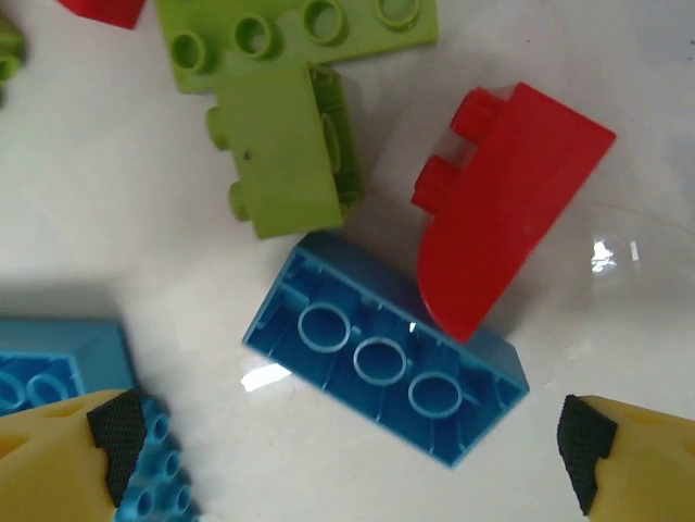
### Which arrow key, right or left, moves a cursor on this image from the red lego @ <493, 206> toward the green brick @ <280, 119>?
Left.

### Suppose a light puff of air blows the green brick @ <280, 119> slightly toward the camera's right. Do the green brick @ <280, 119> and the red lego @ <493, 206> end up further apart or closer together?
Closer together.

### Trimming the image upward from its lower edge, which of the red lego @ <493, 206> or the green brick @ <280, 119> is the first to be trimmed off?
The red lego.

